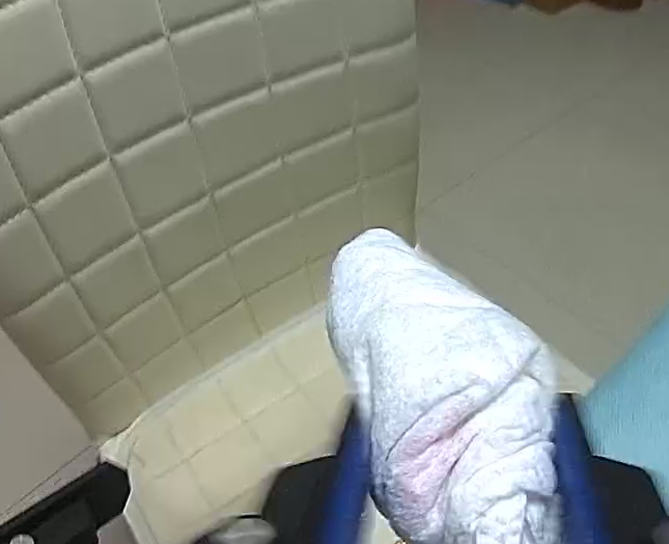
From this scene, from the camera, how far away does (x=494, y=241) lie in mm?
1283

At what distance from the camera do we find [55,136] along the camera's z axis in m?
0.379

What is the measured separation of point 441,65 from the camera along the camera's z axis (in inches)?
69.30

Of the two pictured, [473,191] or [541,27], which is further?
[541,27]

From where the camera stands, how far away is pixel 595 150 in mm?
1446

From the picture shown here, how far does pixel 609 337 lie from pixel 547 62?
0.985 m

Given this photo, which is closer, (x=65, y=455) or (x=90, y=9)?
(x=90, y=9)

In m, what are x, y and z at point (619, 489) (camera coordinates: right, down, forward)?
(0.039, 0.031, 0.080)

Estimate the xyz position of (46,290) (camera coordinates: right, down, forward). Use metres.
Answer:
(-0.209, 0.013, 0.427)

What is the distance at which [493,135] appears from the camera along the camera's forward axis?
152.0cm

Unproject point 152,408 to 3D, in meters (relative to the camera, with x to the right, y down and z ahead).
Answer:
(-0.173, 0.126, 0.576)

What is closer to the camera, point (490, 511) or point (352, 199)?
point (490, 511)

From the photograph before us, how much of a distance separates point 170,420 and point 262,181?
239mm

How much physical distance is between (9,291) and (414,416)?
39.0 cm

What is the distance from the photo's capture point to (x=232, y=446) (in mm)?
547

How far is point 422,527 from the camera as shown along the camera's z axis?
0.316 feet

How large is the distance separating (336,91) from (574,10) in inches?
72.09

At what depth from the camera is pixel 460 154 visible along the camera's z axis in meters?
1.485

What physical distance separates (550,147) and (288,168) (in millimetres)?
1127

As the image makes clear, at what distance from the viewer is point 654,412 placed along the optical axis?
194 millimetres

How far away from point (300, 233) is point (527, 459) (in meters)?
0.468

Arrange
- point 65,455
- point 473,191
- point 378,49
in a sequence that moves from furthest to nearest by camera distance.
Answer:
point 473,191, point 65,455, point 378,49

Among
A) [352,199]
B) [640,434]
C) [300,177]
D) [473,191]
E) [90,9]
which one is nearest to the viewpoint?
[640,434]
